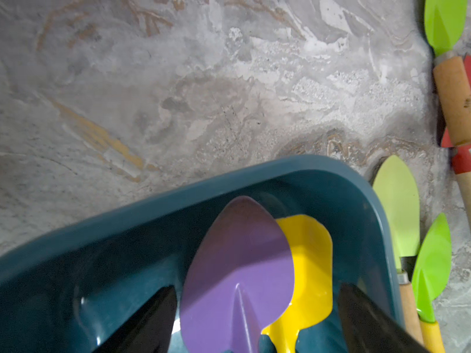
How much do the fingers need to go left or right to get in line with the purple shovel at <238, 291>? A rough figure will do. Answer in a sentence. Measured left/right from the fingertips, the purple shovel at <238, 291> sits 1 centimetre left.
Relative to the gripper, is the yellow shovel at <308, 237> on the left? No.
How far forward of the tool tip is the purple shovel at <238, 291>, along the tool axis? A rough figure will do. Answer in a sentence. Along the tool axis, the purple shovel at <238, 291> sits beyond the tool tip by 1 centimetre.
